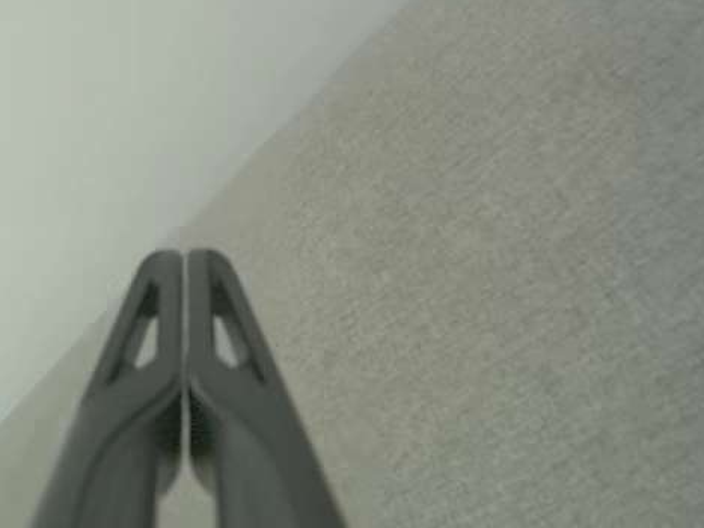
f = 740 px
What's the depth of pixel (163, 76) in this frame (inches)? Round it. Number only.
25
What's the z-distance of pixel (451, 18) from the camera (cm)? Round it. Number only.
38
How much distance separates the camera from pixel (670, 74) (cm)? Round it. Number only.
25
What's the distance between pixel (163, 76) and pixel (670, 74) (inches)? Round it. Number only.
19
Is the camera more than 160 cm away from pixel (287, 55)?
No
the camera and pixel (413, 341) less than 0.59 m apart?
Yes
